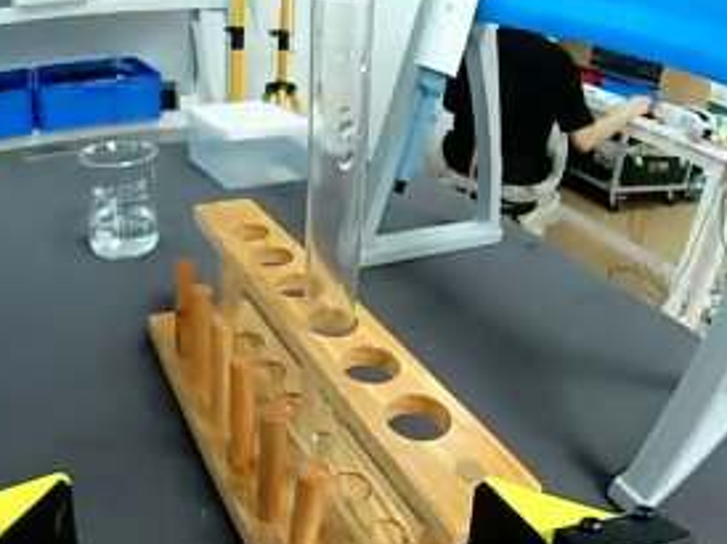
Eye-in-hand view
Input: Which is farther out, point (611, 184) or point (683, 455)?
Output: Point (611, 184).
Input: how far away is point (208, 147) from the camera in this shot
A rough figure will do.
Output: 59 cm.
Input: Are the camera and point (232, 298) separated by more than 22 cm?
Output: Yes.
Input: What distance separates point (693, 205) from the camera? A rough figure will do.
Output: 354 cm.
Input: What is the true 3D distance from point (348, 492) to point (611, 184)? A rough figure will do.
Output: 322 cm.
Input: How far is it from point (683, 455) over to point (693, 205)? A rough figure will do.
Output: 405 cm.
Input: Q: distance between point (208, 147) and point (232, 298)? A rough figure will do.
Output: 33 cm.
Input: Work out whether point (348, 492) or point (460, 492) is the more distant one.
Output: Point (348, 492).
